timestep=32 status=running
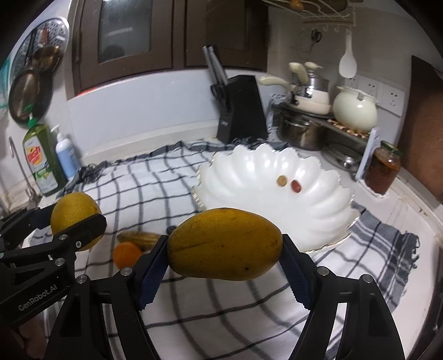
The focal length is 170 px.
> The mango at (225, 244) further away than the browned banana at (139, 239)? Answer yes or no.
No.
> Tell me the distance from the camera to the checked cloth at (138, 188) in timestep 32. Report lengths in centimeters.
Around 36.1 cm.
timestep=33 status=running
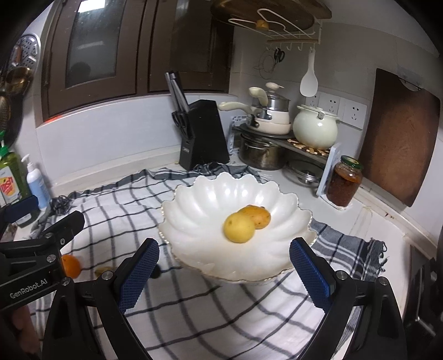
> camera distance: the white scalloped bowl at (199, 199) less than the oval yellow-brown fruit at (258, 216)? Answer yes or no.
No.
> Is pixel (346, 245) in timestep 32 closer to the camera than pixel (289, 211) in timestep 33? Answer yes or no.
Yes.
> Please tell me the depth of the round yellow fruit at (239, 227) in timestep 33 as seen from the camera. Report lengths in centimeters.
Around 30.1 cm.
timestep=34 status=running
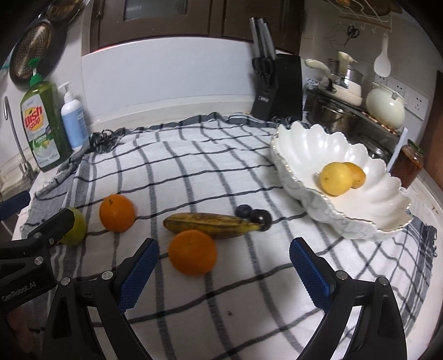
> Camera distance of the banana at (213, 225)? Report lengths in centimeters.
Around 17.3 cm.
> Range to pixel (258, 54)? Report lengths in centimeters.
Around 37.1 cm.
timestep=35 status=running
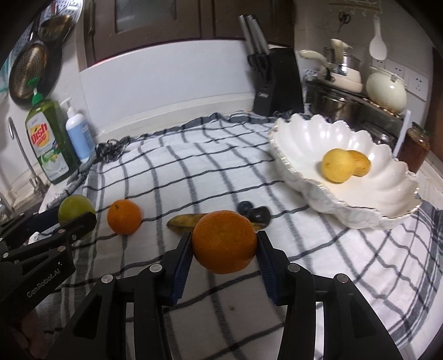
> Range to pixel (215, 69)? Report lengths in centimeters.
Around 41.5 cm.
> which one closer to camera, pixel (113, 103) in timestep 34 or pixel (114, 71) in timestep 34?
Pixel (114, 71) in timestep 34.
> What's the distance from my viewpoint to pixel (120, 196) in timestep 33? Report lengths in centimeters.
Around 41.5 cm.
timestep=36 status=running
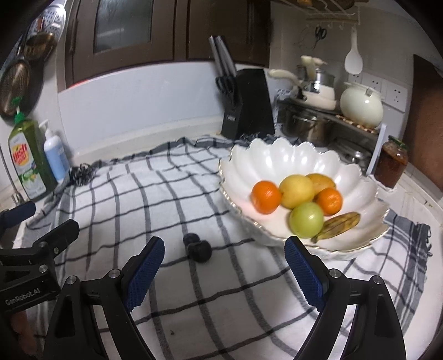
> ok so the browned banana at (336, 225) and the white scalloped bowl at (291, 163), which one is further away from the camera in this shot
The white scalloped bowl.
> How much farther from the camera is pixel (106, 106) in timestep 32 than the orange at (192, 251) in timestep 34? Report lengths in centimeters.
24.9 cm.
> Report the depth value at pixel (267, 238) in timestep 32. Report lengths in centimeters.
Around 9.6 cm.
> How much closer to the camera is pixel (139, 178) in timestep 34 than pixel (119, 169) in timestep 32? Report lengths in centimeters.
16.1 cm.
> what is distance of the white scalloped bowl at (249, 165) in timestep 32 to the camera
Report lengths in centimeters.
Around 37.6 cm.
